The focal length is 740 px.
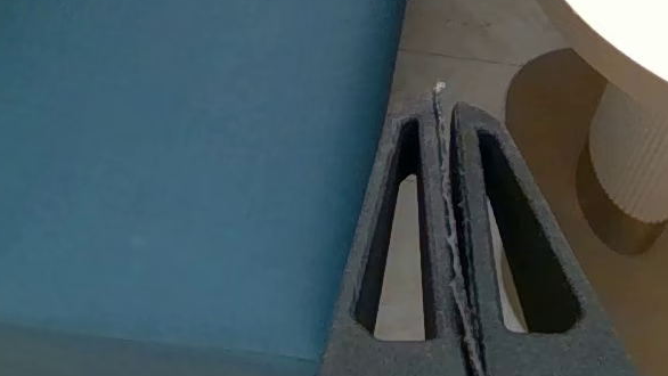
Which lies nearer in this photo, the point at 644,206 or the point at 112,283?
the point at 112,283

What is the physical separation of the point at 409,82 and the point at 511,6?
1.085ft

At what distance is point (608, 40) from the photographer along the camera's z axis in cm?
34.1

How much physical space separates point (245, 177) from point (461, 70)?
0.881 m

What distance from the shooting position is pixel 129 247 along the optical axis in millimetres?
589

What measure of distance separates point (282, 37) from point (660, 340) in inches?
28.05

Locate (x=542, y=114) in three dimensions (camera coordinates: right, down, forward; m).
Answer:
(0.377, -0.133, 1.318)

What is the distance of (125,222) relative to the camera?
60.5 cm

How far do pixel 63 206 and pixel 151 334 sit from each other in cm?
14.3

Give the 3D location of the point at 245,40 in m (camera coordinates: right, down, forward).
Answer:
(-0.088, -0.149, 0.747)

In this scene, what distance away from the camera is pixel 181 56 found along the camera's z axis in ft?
2.396

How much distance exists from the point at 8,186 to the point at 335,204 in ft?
0.888

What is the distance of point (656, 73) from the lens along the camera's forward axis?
1.073 feet

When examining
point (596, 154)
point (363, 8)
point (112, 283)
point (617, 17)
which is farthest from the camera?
point (596, 154)

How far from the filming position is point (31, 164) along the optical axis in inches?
25.23

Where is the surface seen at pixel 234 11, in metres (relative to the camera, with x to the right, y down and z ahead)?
(-0.104, -0.185, 0.776)

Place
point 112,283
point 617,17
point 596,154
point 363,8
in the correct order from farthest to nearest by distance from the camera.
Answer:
point 596,154 > point 363,8 > point 112,283 > point 617,17

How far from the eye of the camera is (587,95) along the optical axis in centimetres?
134.5

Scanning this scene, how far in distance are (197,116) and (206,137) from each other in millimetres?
28

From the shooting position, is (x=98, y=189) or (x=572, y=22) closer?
(x=572, y=22)

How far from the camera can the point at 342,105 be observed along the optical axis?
69.7 cm

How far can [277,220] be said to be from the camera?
2.001 ft

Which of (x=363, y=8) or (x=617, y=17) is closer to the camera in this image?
(x=617, y=17)
